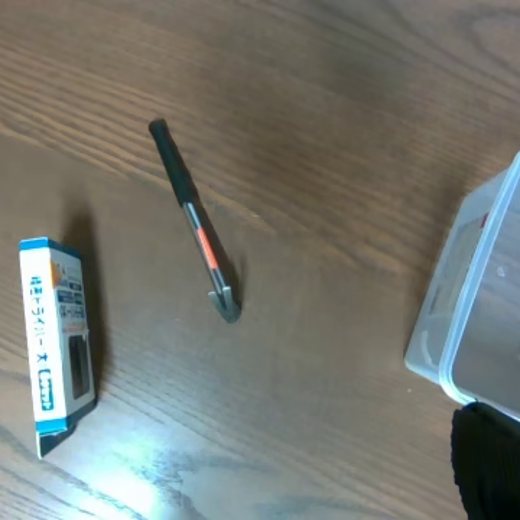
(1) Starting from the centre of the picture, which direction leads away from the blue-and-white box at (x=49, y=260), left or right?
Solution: right
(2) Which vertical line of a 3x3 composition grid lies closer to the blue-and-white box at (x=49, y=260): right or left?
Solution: left
